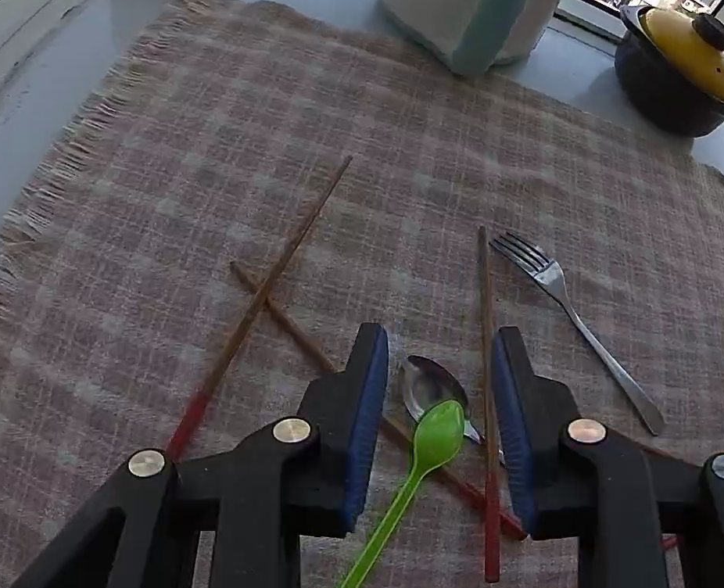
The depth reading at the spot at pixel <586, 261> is 321 mm.
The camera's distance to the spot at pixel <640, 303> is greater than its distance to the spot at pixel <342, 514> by 241 mm.
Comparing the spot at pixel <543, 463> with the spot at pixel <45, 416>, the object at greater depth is the spot at pixel <45, 416>.
